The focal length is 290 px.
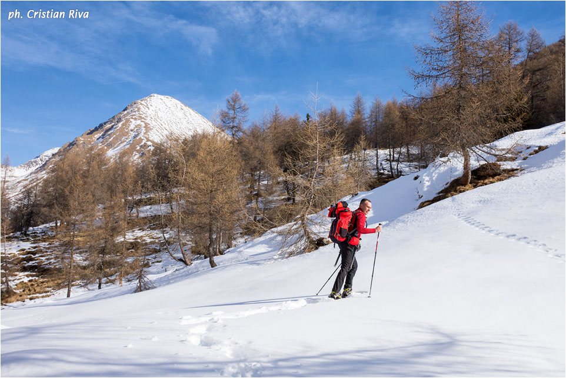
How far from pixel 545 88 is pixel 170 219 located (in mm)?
46254

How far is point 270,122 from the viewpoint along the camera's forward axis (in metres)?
44.7

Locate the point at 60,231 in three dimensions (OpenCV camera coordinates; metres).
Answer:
(-26.57, 5.03, 34.12)

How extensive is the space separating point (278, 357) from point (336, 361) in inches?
22.9

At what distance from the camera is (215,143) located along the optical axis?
20.3m

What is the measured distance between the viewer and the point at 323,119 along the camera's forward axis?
13430mm

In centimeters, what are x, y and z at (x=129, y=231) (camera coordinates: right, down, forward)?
(-2090, 579, 3875)

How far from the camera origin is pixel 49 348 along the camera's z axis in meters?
2.97

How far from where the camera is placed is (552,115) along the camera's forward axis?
31.9 metres

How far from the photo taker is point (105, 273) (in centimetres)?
2722

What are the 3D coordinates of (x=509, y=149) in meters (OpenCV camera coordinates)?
(11.82, -2.04, 14.86)

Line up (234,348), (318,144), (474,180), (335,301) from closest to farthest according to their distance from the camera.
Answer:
1. (234,348)
2. (335,301)
3. (318,144)
4. (474,180)

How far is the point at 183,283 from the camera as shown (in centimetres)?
1175

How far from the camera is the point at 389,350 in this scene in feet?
10.4

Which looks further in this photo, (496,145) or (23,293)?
(23,293)

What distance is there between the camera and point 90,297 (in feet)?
66.3

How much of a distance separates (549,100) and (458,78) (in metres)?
28.5

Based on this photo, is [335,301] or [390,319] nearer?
[390,319]

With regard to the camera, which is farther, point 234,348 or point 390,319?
point 390,319

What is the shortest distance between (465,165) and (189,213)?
18281 mm

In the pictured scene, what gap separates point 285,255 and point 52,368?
11.2 m

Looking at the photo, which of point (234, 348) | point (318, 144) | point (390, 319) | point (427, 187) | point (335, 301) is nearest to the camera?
point (234, 348)

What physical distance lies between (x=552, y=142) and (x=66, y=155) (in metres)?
69.5
